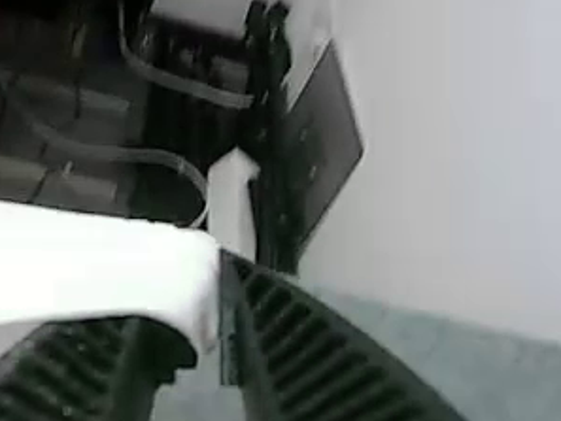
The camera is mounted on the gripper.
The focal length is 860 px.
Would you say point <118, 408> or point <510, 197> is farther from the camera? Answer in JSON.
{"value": "point <510, 197>"}
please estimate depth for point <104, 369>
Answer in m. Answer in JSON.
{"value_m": 0.104}
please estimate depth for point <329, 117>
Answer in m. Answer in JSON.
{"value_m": 1.062}
